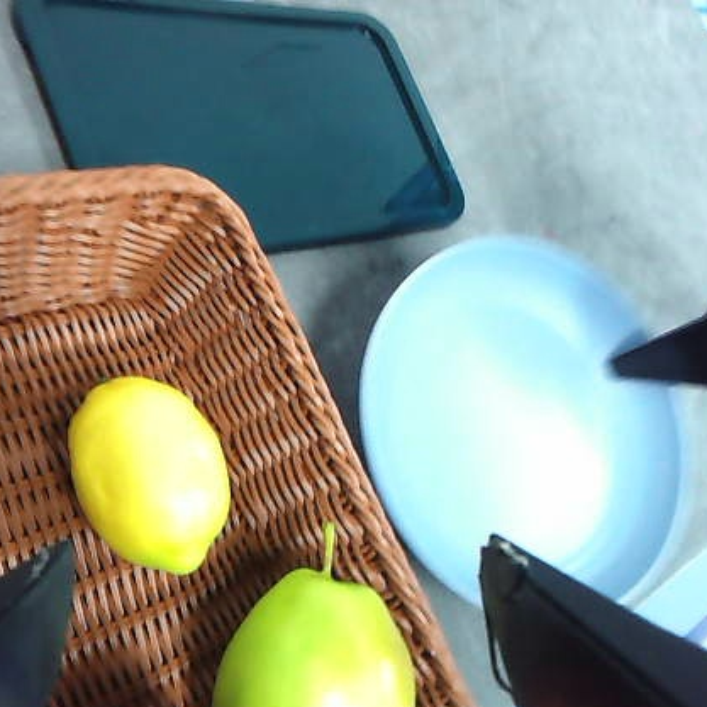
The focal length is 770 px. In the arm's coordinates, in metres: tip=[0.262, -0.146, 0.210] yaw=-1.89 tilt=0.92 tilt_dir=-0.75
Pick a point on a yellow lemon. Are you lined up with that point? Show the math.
Yellow lemon: pixel (150, 473)
Spot straight below the gripper: (30, 684)
Offset right in the image ≈ 0.019 m
Offset up in the image ≈ 0.065 m
Image right, in the arm's axes = (cos(yaw), sin(yaw)) = (cos(-1.89), sin(-1.89)) = (-0.314, -0.949)
Image up, in the arm's axes = (-sin(yaw), cos(yaw)) = (0.949, -0.314)
Move = offset right × image right + offset up × image up = 0.019 × (-0.314, -0.949) + 0.065 × (0.949, -0.314) = (0.056, -0.038) m
Goal = tip + move = (0.262, -0.146) + (0.056, -0.038) = (0.318, -0.184) m
Distance to move = √(0.056² + (-0.038)²) = 0.068 m
Lined up (within 0.02 m)? 0.068 ≥ 0.02, so no
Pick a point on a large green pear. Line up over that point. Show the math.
Large green pear: pixel (316, 689)
Spot straight below the gripper: (30, 684)
Offset right in the image ≈ 0.081 m
Offset up in the image ≈ -0.006 m
Image right, in the arm's axes = (cos(yaw), sin(yaw)) = (cos(-1.89), sin(-1.89)) = (-0.314, -0.949)
Image up, in the arm's axes = (-sin(yaw), cos(yaw)) = (0.949, -0.314)
Move = offset right × image right + offset up × image up = 0.081 × (-0.314, -0.949) + (-0.006) × (0.949, -0.314) = (-0.031, -0.075) m
Goal = tip + move = (0.262, -0.146) + (-0.031, -0.075) = (0.231, -0.221) m
Distance to move = √((-0.031)² + (-0.075)²) = 0.081 m
Already lined up (within 0.02 m)? 0.081 ≥ 0.02, so no
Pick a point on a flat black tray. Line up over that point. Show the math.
Flat black tray: pixel (234, 111)
Spot straight below the gripper: (30, 684)
Offset right in the image ≈ 0.070 m
Offset up in the image ≈ 0.312 m
Image right, in the arm's axes = (cos(yaw), sin(yaw)) = (cos(-1.89), sin(-1.89)) = (-0.314, -0.949)
Image up, in the arm's axes = (-sin(yaw), cos(yaw)) = (0.949, -0.314)
Move = offset right × image right + offset up × image up = 0.070 × (-0.314, -0.949) + 0.312 × (0.949, -0.314) = (0.274, -0.164) m
Goal = tip + move = (0.262, -0.146) + (0.274, -0.164) = (0.536, -0.310) m
Distance to move = √(0.274² + (-0.164)²) = 0.319 m
Already lined up (within 0.02 m)? 0.319 ≥ 0.02, so no
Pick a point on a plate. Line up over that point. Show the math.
Plate: pixel (506, 424)
Spot straight below the gripper: (30, 684)
Offset right in the image ≈ 0.265 m
Offset up in the image ≈ 0.161 m
Image right, in the arm's axes = (cos(yaw), sin(yaw)) = (cos(-1.89), sin(-1.89)) = (-0.314, -0.949)
Image up, in the arm's axes = (-sin(yaw), cos(yaw)) = (0.949, -0.314)
Move = offset right × image right + offset up × image up = 0.265 × (-0.314, -0.949) + 0.161 × (0.949, -0.314) = (0.070, -0.302) m
Goal = tip + move = (0.262, -0.146) + (0.070, -0.302) = (0.332, -0.448) m
Distance to move = √(0.070² + (-0.302)²) = 0.310 m
Already lined up (within 0.02 m)? 0.310 ≥ 0.02, so no
